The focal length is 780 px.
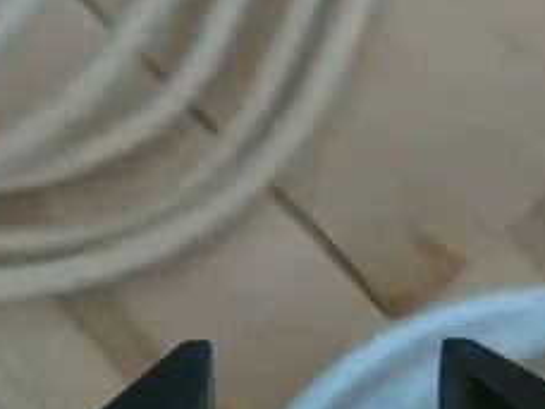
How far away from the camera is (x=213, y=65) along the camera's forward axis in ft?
0.496

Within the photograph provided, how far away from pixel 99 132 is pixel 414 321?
0.231 feet

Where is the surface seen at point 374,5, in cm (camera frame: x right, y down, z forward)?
(1.9, -3.7, 14.8)

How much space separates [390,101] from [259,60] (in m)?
0.026

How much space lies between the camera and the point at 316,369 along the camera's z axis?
0.141 metres

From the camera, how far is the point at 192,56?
0.497ft

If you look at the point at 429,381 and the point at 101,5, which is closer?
the point at 429,381

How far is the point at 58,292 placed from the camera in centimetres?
15.0

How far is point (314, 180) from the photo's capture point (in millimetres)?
146

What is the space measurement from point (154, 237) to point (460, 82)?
0.064 meters

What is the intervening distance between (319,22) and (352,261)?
0.150 ft

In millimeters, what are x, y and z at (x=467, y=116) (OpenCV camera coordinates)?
(36, -16, 143)

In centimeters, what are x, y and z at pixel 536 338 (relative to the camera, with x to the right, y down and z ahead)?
(4.6, 2.3, 13.4)

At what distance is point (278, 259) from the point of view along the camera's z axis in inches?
5.70

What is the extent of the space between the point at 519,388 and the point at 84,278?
8.8 cm

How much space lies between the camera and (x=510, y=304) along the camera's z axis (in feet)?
0.446

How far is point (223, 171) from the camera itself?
14.8 centimetres

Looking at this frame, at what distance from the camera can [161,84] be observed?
0.500 feet
